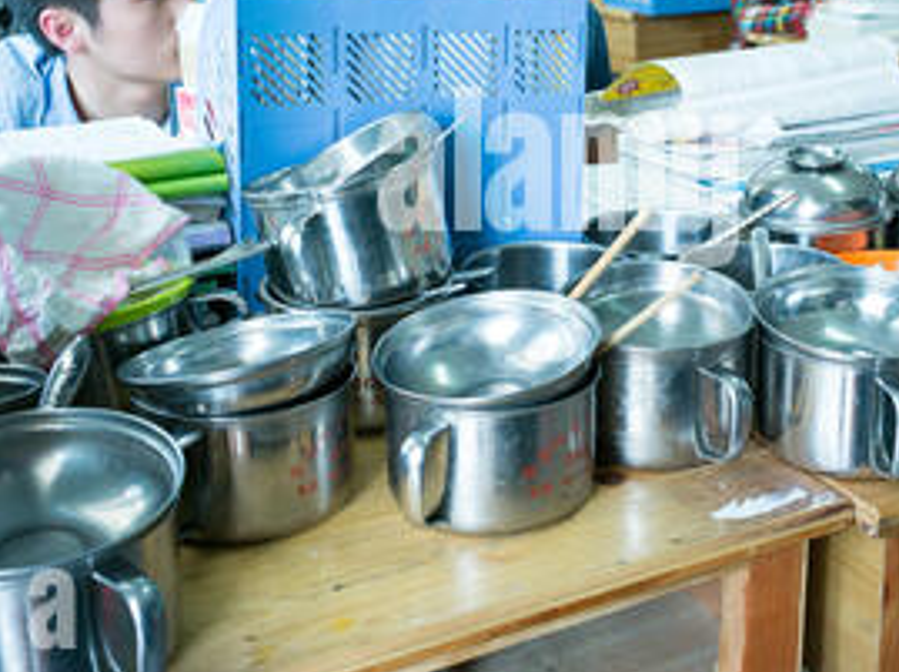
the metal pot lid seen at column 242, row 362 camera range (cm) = 117.4
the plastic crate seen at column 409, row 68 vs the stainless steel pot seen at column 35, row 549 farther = plastic crate
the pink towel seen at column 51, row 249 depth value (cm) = 119.7
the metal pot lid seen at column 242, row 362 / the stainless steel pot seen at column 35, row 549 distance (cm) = 19.9
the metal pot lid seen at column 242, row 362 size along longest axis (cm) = 15.8
